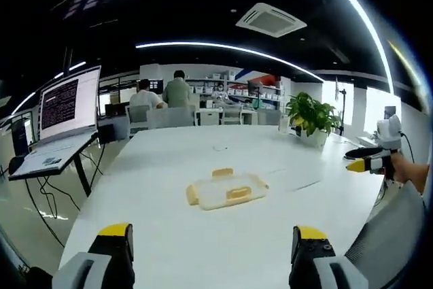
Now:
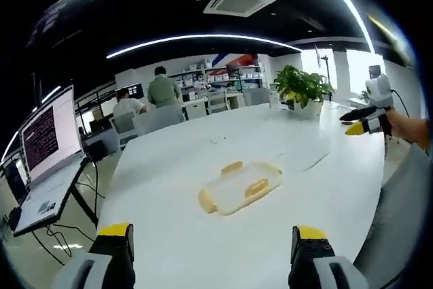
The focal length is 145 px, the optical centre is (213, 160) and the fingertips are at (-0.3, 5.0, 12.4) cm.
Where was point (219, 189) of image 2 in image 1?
[205, 187]
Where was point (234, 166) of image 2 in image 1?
[225, 171]
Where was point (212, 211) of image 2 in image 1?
[194, 204]
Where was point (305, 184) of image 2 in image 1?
[288, 202]
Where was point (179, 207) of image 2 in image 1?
[166, 195]
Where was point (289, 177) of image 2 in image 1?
[276, 192]
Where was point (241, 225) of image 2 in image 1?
[216, 221]
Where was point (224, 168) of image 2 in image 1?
[215, 171]
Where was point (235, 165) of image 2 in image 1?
[226, 171]
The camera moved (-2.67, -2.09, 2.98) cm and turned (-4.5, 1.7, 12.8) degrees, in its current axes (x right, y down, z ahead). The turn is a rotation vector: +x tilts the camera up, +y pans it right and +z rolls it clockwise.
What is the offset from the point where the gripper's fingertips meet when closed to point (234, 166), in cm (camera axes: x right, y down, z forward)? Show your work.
In image 1: (225, 171)
Lens distortion: small
Without the rotation = (225, 171) rotated by (4.5, -1.7, -12.8) degrees = (222, 157)
Disparity in x = 222 - 234 = -12 px
Pixels from centre = 222 - 213 = 9 px
Depth = (focal length · move right - pixels from centre · move ahead) / disparity = (145 · (-2.67) - 9 · 2.98) / (-12) = (-387.15 - 26.82) / (-12) = -413.97 / (-12) = 34.5 cm
Right of the camera = (x - centre x) · depth / focal length = (234 - 213) · 34.5 / 145 = 5.0 cm
Down from the camera = (y - centre y) · depth / focal length = (166 - 160) · 34.5 / 145 = 1.4 cm
Offset = (right, down, depth) - fingertips = (5.0, 1.4, 34.5) - (-0.3, 5.0, 12.4) = (5.3, -3.6, 22.1) cm
Is that point where the fingertips would close? no
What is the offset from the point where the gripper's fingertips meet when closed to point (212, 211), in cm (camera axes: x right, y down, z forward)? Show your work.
In image 1: (194, 204)
Lens distortion: small
Without the rotation = (194, 204) rotated by (4.5, -1.7, -12.8) degrees = (199, 196)
Disparity in y = 196 - 211 = -15 px
Pixels from centre = 196 - 160 = 36 px
Depth = (focal length · move down - pixels from centre · move ahead) / disparity = (145 · (-2.09) - 36 · 2.98) / (-15) = (-303.05 - 107.28) / (-15) = -410.33 / (-15) = 27.4 cm
Right of the camera ≈ -0.3 cm
Down from the camera ≈ 10.2 cm
Offset = (right, down, depth) - fingertips = (-0.3, 10.2, 27.4) - (-0.3, 5.0, 12.4) = (0.0, 5.2, 15.0) cm
Is that point where the fingertips would close? no
